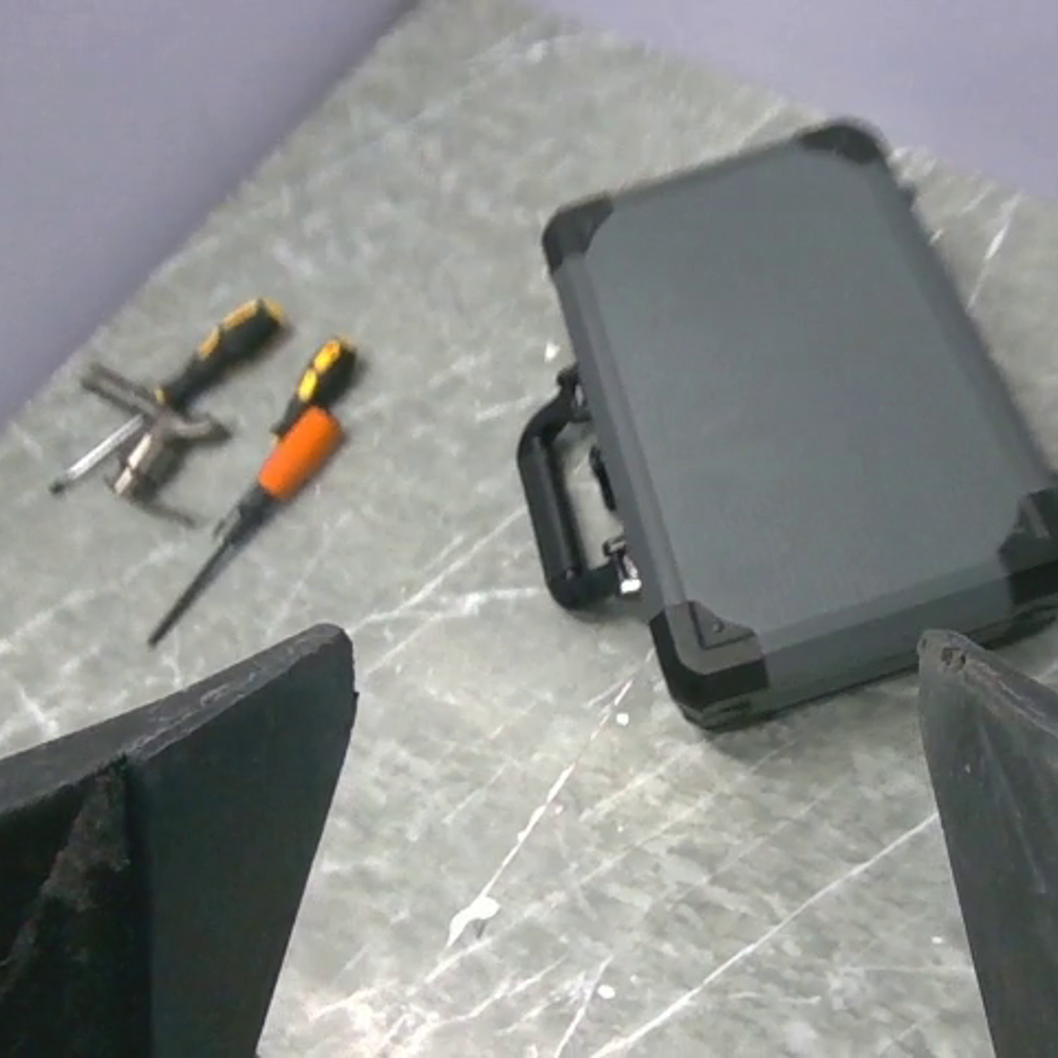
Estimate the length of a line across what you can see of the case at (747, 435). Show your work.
True size: about 27.5 cm
Edge pixels: (529, 505), (990, 359)
Apparent size = sqrt((990 - 529)^2 + (505 - 359)^2) = 484 px
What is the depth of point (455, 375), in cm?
65.9
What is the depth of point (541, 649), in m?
0.572
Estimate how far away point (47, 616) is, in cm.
62.9
